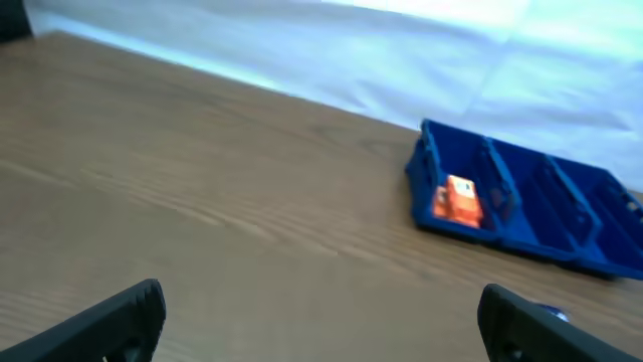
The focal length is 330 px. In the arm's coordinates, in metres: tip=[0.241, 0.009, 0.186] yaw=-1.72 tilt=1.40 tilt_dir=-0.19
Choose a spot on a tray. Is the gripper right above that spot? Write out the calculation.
Tray: pixel (563, 236)
Spot straight below the gripper: below the image
Gap right in the image ≈ 0.340 m
Gap up in the image ≈ 0.249 m
Image right, in the arm's axes = (cos(yaw), sin(yaw)) = (cos(-1.72), sin(-1.72)) = (-0.149, -0.989)
Image up, in the arm's axes = (-sin(yaw), cos(yaw)) = (0.989, -0.149)
Move = gap right × image right + gap up × image up = 0.340 × (-0.149, -0.989) + 0.249 × (0.989, -0.149) = (0.196, -0.373) m
Target = tip + move = (0.241, 0.009) + (0.196, -0.373) = (0.437, -0.364) m
Distance to move = √(0.196² + (-0.373)²) = 0.421 m
Lined up (within 0.02 m)? 0.421 ≥ 0.02, so no
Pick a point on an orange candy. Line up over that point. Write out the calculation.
Orange candy: pixel (459, 201)
Spot straight below the gripper: below the image
Gap right in the image ≈ 0.202 m
Gap up in the image ≈ 0.267 m
Image right, in the arm's axes = (cos(yaw), sin(yaw)) = (cos(-1.72), sin(-1.72)) = (-0.149, -0.989)
Image up, in the arm's axes = (-sin(yaw), cos(yaw)) = (0.989, -0.149)
Move = gap right × image right + gap up × image up = 0.202 × (-0.149, -0.989) + 0.267 × (0.989, -0.149) = (0.234, -0.240) m
Target = tip + move = (0.241, 0.009) + (0.234, -0.240) = (0.475, -0.231) m
Distance to move = √(0.234² + (-0.240)²) = 0.335 m
Lined up already (within 0.02 m)? 0.335 ≥ 0.02, so no
